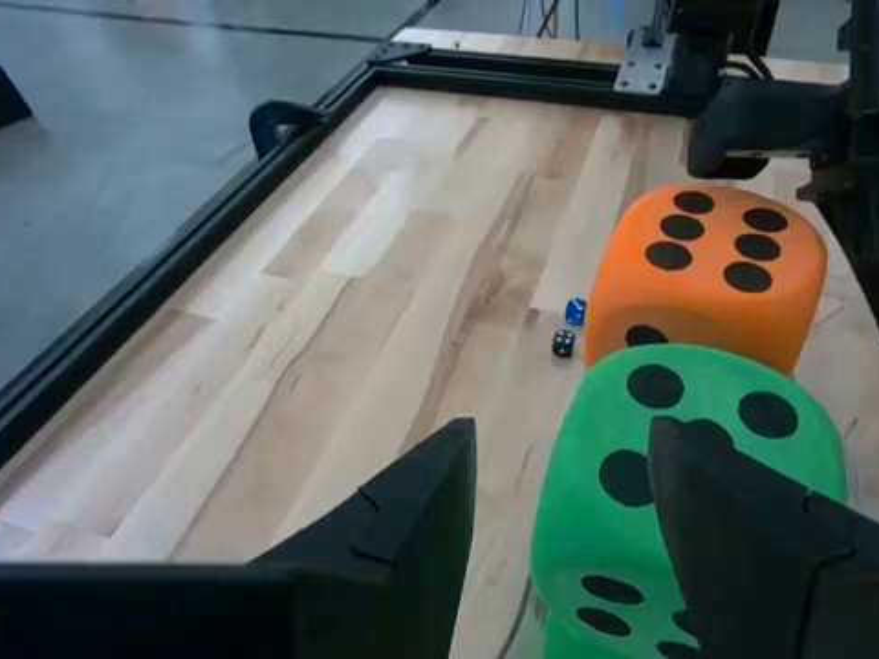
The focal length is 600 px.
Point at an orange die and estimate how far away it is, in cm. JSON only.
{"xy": [709, 280], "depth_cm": 20.9}
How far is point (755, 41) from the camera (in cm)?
66.8
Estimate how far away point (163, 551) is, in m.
0.316
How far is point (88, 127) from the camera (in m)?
2.672
